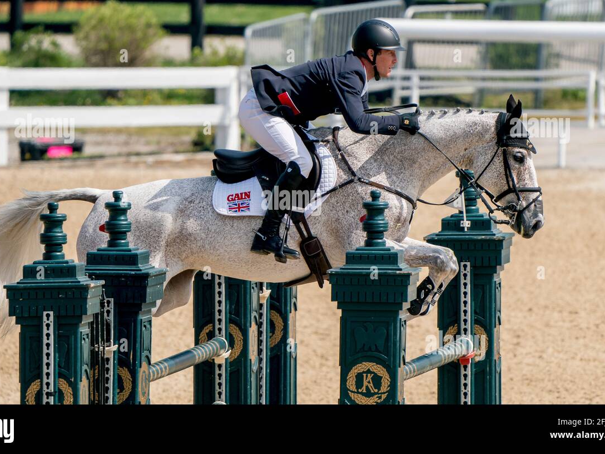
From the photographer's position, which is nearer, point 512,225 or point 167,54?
point 512,225

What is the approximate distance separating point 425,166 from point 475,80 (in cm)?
1227

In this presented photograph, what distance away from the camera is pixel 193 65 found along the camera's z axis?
19262mm

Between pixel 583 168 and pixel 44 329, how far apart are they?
9568mm

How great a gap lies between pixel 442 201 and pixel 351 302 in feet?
22.5

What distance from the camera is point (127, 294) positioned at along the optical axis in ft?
12.3

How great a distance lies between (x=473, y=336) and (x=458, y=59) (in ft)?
39.9

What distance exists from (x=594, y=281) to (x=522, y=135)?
4008 millimetres

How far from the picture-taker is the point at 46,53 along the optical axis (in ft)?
63.9

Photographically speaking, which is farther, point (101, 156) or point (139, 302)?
point (101, 156)

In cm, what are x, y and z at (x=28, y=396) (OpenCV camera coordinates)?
(-88, 54, 340)

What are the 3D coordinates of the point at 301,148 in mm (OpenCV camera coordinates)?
(-4, -332, 4512)

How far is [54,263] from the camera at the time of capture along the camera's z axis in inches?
133

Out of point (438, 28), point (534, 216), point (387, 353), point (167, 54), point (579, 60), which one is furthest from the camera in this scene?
point (167, 54)

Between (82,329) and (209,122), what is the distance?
30.5 feet

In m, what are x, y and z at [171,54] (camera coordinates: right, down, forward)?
(-2.95, -3.88, 24.02)

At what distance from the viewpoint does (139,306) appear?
377cm

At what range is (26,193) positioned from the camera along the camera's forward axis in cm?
476

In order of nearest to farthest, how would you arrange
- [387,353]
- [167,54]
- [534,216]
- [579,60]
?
[387,353] < [534,216] < [579,60] < [167,54]

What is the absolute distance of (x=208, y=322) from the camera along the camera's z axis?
16.9 ft

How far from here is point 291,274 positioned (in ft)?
15.2

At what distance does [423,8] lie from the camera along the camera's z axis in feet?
51.7

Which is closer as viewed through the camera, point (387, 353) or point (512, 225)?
point (387, 353)
